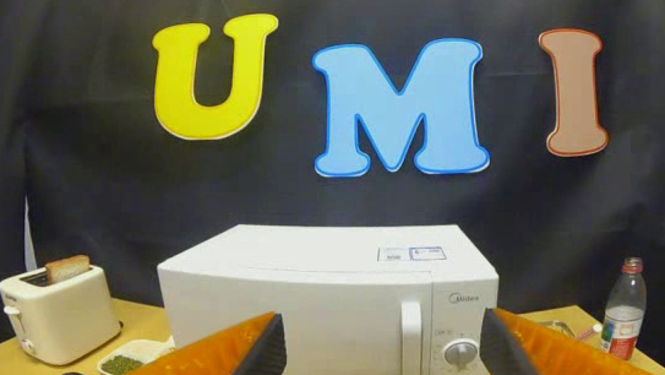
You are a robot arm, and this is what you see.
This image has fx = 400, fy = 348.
The estimated depth of the small white dish near column 136, row 353 from the camera is 60.1 centimetres.
The white microwave near column 327, row 321 lies at roughly 41.4 centimetres from the camera.
Measured from the camera, the point at column 537, row 309 is 71.1 centimetres away.
